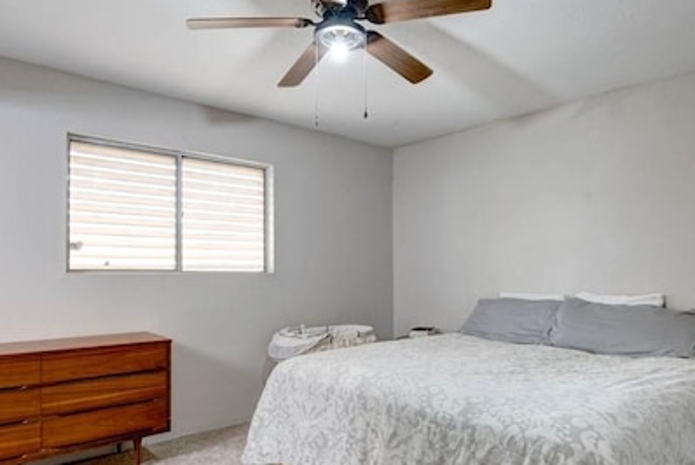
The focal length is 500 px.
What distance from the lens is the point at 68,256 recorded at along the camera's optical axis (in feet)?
10.1

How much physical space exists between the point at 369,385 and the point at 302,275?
202cm

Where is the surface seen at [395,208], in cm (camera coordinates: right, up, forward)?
(47, 22, 488)

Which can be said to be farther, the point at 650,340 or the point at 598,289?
the point at 598,289

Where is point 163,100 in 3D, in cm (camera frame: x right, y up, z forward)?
(-127, 90, 350)

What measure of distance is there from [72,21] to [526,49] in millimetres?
2319

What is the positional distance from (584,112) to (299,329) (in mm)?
2618

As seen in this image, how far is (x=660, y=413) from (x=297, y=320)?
9.02ft

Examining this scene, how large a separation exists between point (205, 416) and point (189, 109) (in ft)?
7.25

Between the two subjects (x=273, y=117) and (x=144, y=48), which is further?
(x=273, y=117)

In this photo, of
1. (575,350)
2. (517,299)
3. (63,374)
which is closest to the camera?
(63,374)

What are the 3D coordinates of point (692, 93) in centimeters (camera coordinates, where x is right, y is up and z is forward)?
(210, 83, 308)

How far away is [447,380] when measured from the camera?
218 cm

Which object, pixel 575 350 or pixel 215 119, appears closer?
pixel 575 350

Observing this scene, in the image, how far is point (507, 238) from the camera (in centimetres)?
397

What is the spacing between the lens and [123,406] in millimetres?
2732

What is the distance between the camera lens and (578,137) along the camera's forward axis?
11.7 ft

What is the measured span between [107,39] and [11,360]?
170 centimetres

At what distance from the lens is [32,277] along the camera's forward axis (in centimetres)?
291

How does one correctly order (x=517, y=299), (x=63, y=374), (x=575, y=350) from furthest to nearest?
1. (x=517, y=299)
2. (x=575, y=350)
3. (x=63, y=374)

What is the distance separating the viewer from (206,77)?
316 centimetres

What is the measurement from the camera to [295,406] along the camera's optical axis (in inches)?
99.4

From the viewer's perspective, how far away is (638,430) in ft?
5.55
